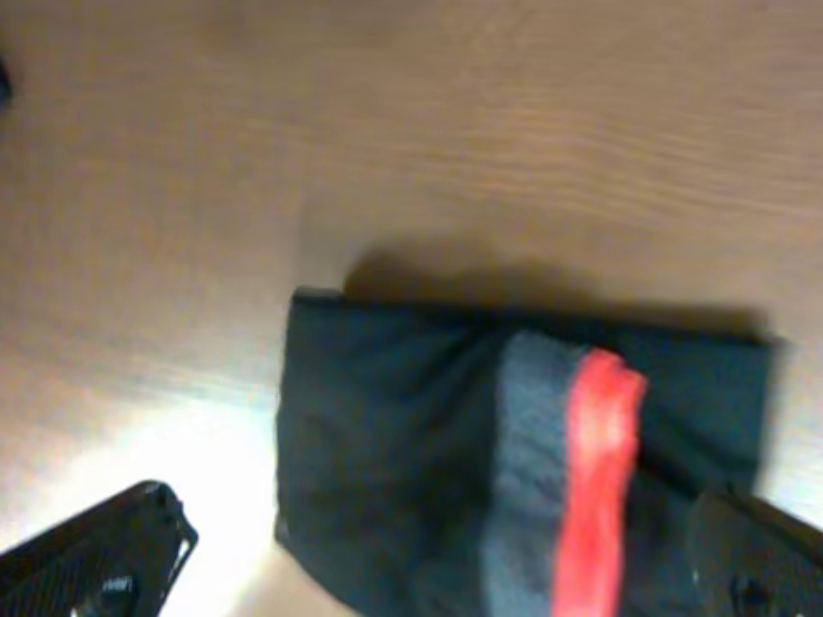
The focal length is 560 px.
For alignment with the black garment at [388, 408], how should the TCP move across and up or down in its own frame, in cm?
2.3 to the left, then 8.9 down
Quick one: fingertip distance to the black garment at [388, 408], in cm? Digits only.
18.2
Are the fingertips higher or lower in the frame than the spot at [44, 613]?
higher
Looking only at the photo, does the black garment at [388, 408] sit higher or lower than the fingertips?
higher
